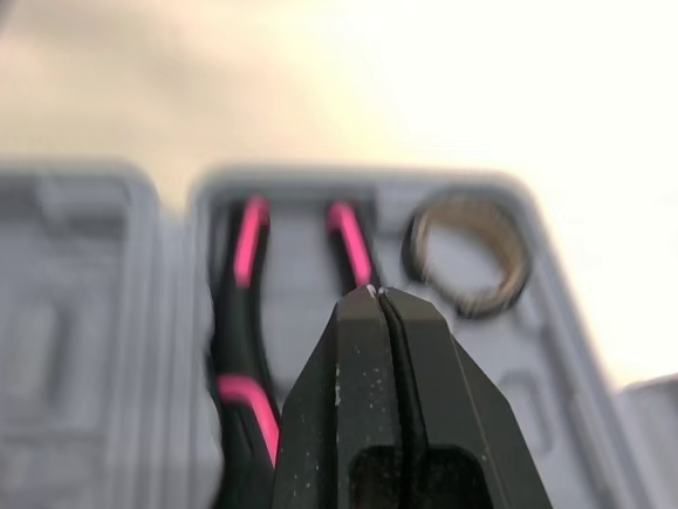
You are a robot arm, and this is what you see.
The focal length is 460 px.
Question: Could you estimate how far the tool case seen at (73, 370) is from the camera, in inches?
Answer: Estimated at 4.8 inches.

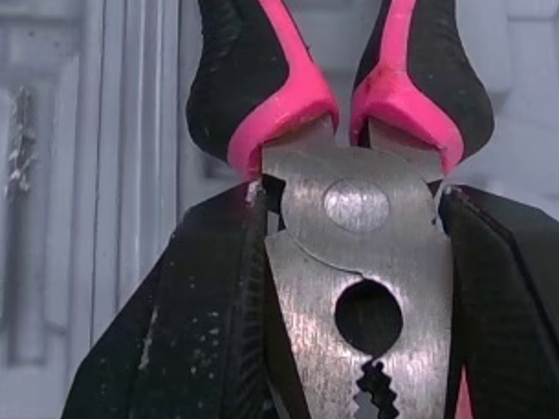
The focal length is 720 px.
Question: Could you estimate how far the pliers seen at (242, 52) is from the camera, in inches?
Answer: Estimated at 4.3 inches.

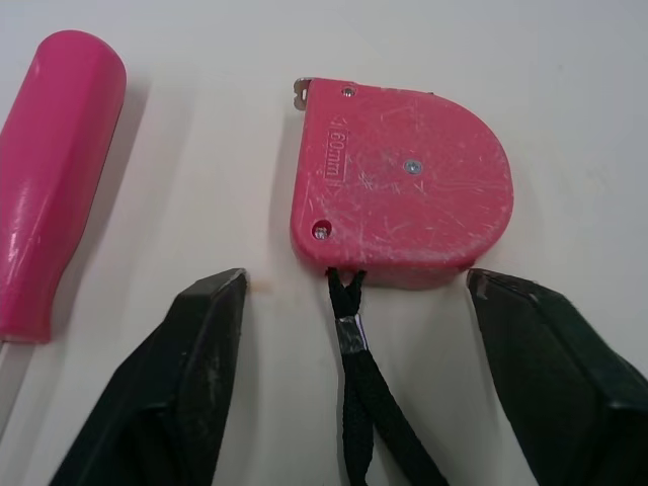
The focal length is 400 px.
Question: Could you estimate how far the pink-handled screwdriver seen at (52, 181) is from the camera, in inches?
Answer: Estimated at 3.7 inches.

